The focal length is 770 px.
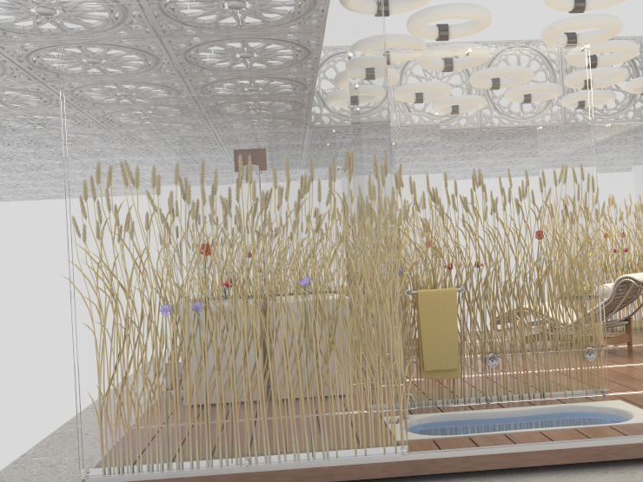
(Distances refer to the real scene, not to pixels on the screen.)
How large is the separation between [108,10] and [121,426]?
2273mm

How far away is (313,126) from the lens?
14.1ft

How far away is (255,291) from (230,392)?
1.88ft

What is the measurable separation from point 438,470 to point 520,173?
2.36 meters

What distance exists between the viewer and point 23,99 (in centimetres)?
744

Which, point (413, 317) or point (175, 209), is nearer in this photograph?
point (175, 209)

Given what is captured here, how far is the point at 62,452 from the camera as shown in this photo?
5.59 meters

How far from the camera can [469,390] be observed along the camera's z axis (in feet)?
18.3

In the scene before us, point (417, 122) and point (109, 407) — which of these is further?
point (417, 122)

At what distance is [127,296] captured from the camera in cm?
423

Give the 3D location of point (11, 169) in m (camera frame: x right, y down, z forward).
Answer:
(-4.91, -1.13, 12.37)

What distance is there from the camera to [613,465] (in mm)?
4400

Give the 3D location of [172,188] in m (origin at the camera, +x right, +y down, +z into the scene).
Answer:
(-0.82, -0.29, 4.26)

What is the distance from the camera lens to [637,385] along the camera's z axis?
5948 millimetres

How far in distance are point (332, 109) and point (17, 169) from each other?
9.50 metres

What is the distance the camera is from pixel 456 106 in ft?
18.4

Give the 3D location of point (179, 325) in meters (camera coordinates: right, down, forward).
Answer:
(-0.78, 0.46, 4.24)

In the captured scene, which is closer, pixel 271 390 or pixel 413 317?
pixel 271 390

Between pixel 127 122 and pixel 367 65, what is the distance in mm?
1360

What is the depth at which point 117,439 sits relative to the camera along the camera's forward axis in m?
4.21

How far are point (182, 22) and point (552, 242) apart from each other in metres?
3.05
